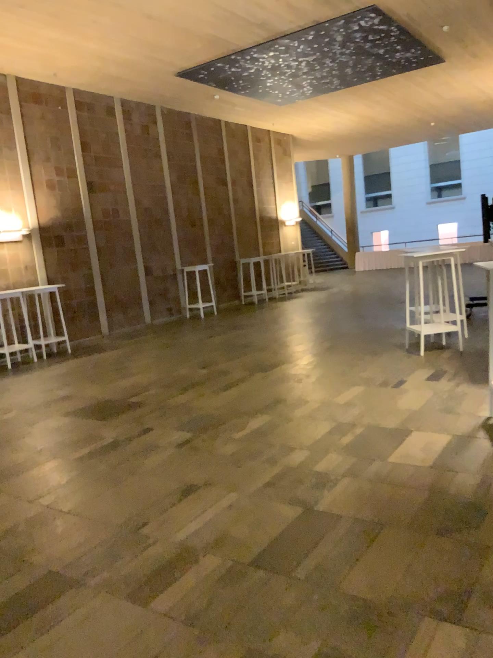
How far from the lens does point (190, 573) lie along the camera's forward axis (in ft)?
8.38

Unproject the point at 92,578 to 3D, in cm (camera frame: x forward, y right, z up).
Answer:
(259, -72, -121)

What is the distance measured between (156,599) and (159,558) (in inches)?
12.5

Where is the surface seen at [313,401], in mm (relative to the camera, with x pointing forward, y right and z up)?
(4934, 609, -710)

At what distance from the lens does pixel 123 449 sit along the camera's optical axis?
13.9ft

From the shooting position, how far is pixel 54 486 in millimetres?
3709

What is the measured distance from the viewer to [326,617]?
2168mm

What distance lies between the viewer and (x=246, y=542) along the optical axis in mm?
2770

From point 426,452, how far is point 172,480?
168 cm

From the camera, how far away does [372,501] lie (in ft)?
10.0

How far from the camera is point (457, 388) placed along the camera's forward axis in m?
4.88

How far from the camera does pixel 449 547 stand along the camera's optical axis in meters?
2.56

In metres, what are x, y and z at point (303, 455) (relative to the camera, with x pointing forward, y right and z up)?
(3.79, 0.40, -0.92)

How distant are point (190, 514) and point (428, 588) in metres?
1.36

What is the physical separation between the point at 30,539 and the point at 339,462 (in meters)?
1.90

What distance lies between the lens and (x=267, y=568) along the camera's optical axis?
2.53 m
